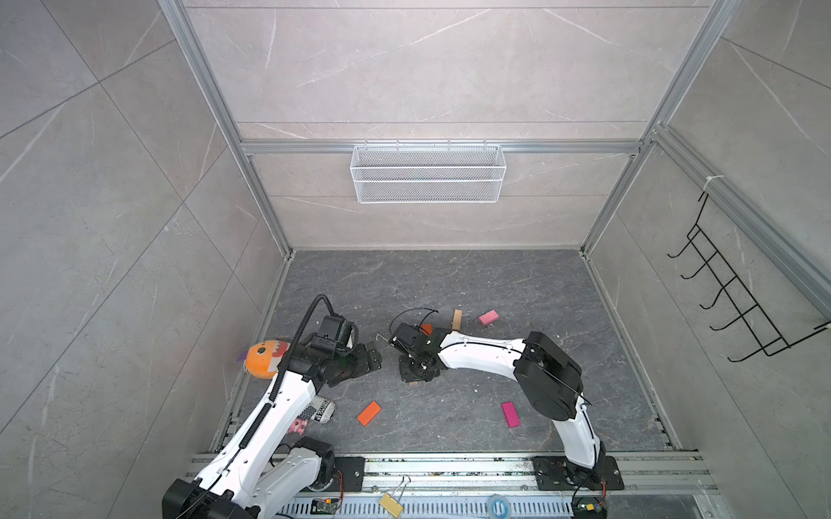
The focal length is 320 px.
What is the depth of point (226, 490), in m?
0.392
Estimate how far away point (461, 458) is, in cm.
78.3
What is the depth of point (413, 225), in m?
1.190
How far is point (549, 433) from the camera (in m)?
0.813
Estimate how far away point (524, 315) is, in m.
1.041
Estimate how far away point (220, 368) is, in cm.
89.0
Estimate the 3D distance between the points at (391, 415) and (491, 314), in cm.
43.9
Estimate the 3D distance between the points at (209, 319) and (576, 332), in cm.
106.7
